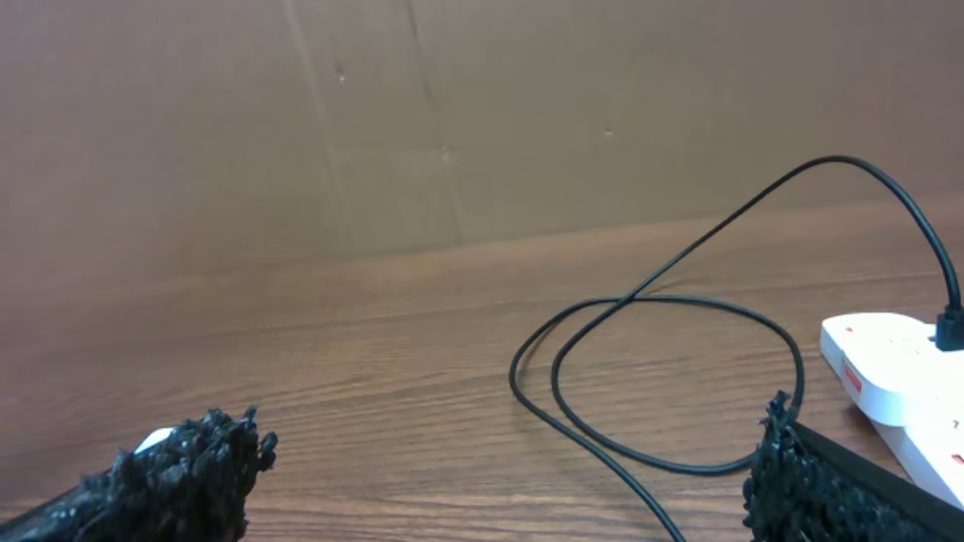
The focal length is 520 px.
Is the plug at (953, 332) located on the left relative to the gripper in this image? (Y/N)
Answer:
N
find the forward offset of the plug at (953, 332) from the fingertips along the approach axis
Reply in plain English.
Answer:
To be level with the plug at (953, 332), the gripper must still advance 15.1 cm.
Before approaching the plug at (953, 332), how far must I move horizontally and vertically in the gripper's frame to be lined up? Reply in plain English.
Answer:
To center the plug at (953, 332) on the tool axis, the gripper moves 22.5 cm right and 7.5 cm down.
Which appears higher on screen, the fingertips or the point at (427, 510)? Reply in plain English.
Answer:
The fingertips are higher in the photo.
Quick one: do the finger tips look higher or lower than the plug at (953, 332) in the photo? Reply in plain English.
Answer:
The finger tips are lower in the photo.
